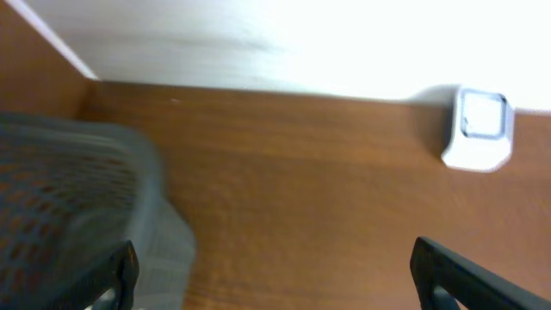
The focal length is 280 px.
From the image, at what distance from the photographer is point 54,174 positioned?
14.58 inches

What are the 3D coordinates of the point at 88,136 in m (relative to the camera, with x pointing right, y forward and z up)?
(-0.179, 0.264, 0.018)

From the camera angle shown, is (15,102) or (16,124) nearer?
(16,124)

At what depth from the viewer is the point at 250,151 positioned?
56.0cm

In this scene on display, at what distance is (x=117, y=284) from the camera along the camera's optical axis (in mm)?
84

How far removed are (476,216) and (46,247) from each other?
0.712 meters

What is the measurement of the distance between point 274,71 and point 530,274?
21.90 inches

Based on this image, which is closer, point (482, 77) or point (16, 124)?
point (16, 124)

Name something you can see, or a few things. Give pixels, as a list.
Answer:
- grey mesh basket (70, 198)

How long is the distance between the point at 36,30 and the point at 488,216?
0.891 metres

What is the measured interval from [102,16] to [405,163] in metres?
0.613

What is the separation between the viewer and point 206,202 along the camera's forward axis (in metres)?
0.518

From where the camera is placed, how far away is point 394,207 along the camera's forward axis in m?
0.497

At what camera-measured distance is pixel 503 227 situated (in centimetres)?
47.1

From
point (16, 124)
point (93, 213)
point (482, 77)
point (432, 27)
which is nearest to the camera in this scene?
point (16, 124)

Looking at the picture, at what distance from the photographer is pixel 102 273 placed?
76 millimetres

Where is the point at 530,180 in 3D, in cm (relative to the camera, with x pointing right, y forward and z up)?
(46.3, 50.3, -4.5)

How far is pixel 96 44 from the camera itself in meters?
0.553
